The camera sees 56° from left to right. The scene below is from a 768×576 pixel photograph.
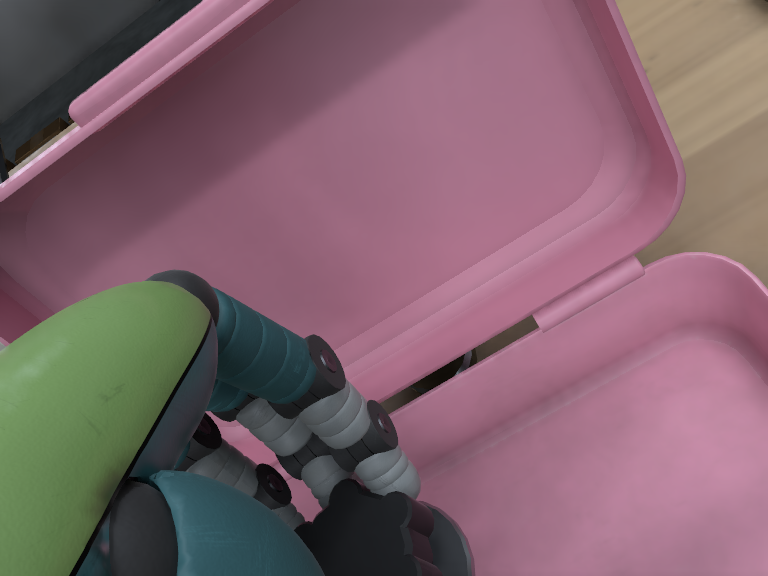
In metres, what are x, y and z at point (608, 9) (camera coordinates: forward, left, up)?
(0.198, -0.062, 0.076)

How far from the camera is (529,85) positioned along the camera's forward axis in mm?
235

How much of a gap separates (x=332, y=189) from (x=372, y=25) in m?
0.055

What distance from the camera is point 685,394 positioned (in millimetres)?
257

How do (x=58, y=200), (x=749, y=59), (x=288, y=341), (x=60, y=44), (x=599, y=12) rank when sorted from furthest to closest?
(x=60, y=44), (x=749, y=59), (x=58, y=200), (x=599, y=12), (x=288, y=341)

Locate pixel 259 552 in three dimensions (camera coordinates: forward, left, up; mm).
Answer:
(99, 17, -36)

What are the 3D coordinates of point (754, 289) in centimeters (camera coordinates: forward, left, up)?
(22.6, -11.6, 0.0)

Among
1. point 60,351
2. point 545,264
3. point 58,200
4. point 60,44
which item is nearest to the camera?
point 60,351

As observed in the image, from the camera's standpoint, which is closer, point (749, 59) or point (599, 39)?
point (599, 39)

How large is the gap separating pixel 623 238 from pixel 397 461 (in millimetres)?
119

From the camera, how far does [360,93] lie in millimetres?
229

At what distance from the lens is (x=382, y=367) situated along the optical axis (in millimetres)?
277

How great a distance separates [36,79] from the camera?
254.8cm

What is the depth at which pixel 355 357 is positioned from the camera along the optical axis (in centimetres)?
28.5

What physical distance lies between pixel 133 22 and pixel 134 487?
105.13 inches

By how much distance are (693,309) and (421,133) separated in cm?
11.6

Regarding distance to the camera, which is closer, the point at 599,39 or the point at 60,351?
the point at 60,351

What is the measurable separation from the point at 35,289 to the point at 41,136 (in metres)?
2.266

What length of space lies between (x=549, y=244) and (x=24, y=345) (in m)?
0.197

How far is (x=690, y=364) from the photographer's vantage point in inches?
10.29

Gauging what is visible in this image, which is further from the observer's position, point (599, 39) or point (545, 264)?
point (545, 264)

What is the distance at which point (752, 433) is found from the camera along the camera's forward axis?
0.240m

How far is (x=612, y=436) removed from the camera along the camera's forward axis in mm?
262
